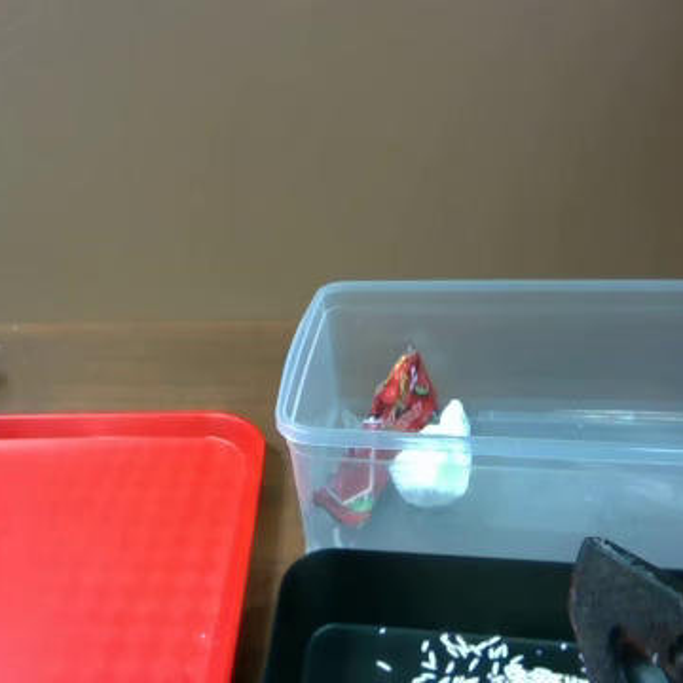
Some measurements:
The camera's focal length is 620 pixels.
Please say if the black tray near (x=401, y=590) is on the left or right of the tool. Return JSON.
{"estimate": "right"}
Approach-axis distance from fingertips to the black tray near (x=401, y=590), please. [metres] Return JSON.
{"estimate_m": 0.143}
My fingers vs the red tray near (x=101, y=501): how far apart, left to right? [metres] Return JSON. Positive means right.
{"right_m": -0.113}
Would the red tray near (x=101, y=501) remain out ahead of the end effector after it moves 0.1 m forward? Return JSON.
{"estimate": true}
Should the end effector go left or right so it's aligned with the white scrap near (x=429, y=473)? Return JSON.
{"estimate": "right"}
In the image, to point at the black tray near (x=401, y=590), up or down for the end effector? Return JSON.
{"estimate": "down"}
